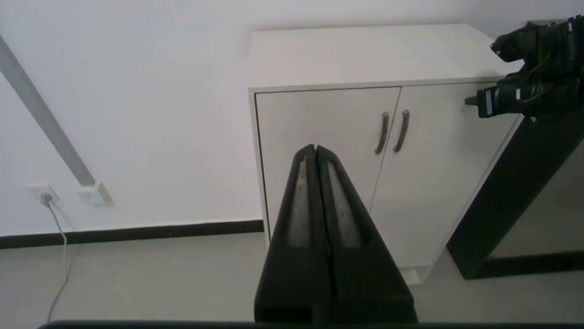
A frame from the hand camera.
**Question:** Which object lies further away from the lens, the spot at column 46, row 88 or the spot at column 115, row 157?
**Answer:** the spot at column 115, row 157

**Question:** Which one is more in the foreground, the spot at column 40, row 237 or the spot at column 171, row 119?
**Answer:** the spot at column 171, row 119

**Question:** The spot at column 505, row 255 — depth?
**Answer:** about 103.0cm

